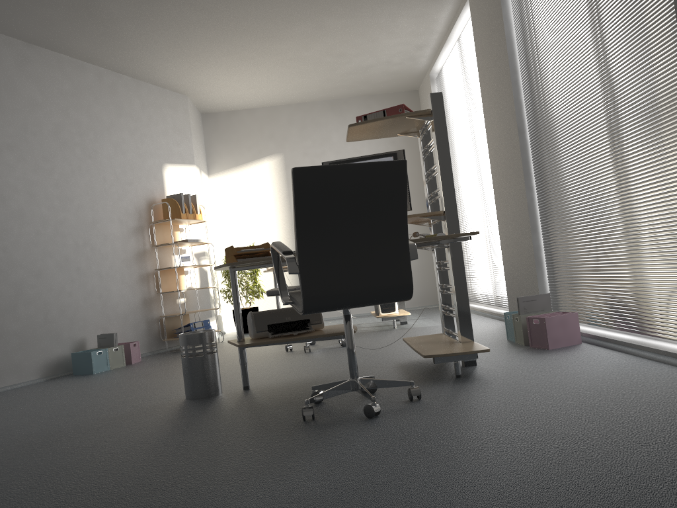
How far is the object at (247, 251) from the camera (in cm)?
360.0
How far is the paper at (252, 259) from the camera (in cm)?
359.7
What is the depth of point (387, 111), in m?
3.580
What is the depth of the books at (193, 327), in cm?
637.5
